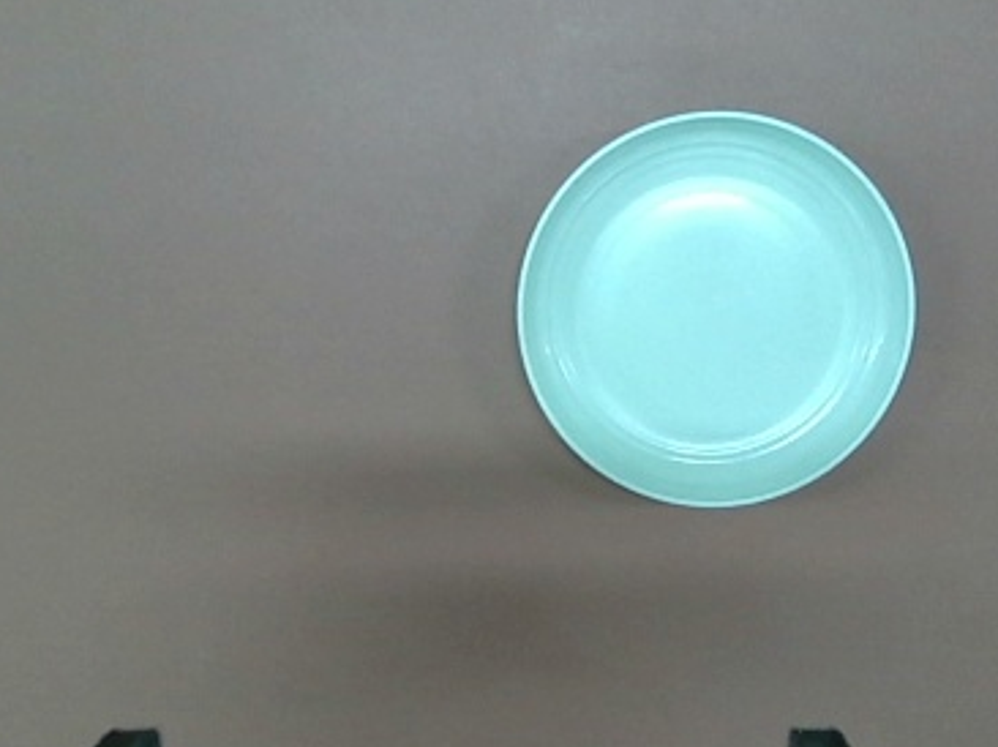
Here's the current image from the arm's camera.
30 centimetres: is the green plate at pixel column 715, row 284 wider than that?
No.
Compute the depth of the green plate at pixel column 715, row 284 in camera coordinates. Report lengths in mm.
539 millimetres.
